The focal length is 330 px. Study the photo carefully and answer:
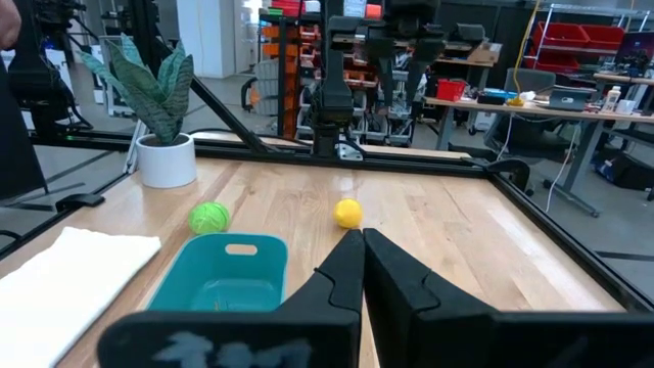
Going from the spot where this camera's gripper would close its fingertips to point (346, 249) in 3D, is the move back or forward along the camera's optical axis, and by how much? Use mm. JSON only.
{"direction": "back", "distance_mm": 23}

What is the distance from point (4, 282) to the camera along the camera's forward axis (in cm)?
33.3

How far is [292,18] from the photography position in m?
2.567

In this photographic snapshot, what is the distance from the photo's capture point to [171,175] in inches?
22.77

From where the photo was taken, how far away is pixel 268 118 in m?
3.503

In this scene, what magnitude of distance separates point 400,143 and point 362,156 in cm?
176.6

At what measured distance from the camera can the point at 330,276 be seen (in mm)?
70

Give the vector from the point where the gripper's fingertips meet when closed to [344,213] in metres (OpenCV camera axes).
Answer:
(0.013, 0.021, 0.377)

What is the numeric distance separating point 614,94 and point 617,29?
187.5 cm

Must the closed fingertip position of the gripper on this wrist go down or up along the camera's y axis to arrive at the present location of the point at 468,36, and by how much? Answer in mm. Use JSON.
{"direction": "up", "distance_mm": 195}

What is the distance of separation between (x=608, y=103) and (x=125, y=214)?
319.3 centimetres

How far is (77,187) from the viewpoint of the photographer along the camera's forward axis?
7.594 ft

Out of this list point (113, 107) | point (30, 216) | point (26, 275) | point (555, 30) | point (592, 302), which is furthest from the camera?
point (555, 30)

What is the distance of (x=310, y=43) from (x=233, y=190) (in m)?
2.386

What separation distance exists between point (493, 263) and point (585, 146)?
3106 millimetres

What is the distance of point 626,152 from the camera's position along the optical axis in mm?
3415

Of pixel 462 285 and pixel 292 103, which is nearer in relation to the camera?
pixel 462 285

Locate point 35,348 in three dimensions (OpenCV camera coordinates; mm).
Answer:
(-249, 137, 279)

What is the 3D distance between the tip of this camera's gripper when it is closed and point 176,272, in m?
0.269

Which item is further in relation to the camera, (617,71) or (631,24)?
(631,24)

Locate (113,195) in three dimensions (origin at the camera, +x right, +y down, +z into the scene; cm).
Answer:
(-35.6, 1.6, 54.5)

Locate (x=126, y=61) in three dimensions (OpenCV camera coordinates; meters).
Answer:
(-0.295, -0.181, 0.478)

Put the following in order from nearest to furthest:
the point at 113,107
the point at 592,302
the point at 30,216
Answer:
the point at 592,302
the point at 30,216
the point at 113,107

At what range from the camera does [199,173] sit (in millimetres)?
654

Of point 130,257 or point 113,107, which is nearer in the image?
point 130,257

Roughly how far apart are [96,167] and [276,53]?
172.7cm

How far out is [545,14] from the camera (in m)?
3.781
